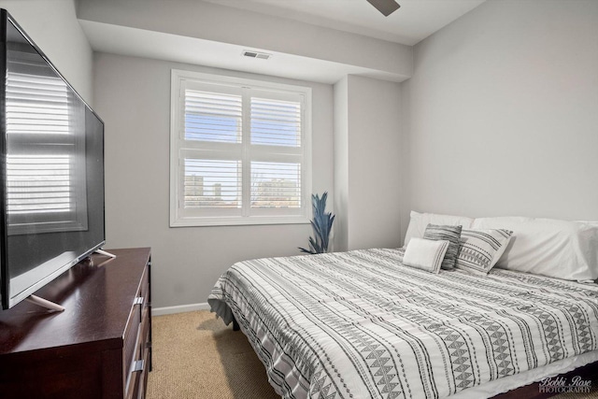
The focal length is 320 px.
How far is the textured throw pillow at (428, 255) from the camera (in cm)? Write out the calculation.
Edges: (405, 247), (444, 258)
Actual size ≈ 30.4 cm
Size in the image = sqrt((444 - 405)^2 + (258 - 247)^2) = 41 px
Distance from the camera = focal length * actual size / size in the image = 320 * 30.4 / 41 = 237.3 cm
